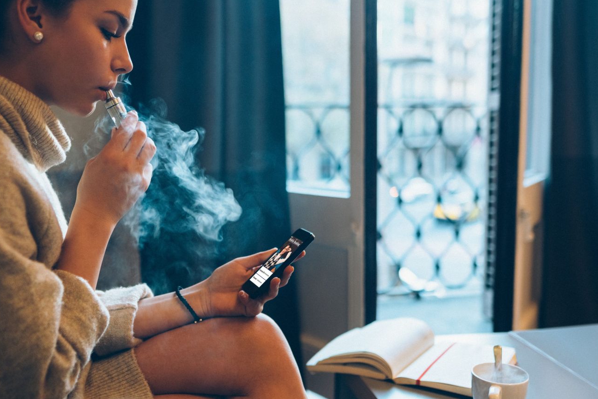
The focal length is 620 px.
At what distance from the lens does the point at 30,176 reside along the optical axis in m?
0.79

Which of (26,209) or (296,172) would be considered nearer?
(26,209)

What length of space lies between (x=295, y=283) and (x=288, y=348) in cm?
122

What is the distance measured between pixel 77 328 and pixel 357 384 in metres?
0.62

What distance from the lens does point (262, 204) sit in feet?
7.09

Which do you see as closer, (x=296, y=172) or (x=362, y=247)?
(x=362, y=247)

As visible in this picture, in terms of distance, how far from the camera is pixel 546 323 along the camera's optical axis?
258 cm

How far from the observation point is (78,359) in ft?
2.60

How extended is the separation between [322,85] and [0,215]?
187cm

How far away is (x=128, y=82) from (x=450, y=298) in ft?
8.26

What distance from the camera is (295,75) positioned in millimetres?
2418

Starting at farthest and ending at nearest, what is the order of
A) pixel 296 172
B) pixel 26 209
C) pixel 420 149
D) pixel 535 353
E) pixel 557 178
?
pixel 420 149 → pixel 296 172 → pixel 557 178 → pixel 535 353 → pixel 26 209

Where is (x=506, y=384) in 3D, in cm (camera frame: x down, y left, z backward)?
(28, -31, -92)

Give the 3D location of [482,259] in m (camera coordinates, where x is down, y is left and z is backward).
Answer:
(0.39, -1.19, -4.03)

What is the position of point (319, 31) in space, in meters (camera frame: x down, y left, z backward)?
(-0.64, -0.08, -2.36)

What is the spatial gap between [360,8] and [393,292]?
83.2 inches

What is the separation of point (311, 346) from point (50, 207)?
5.63 feet

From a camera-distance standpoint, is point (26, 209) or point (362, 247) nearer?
point (26, 209)

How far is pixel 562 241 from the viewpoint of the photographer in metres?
2.54

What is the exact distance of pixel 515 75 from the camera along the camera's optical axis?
7.66ft

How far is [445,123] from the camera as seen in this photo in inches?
164

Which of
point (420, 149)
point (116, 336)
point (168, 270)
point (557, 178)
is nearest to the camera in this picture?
point (116, 336)

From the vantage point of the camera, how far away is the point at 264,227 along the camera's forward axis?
2.17m
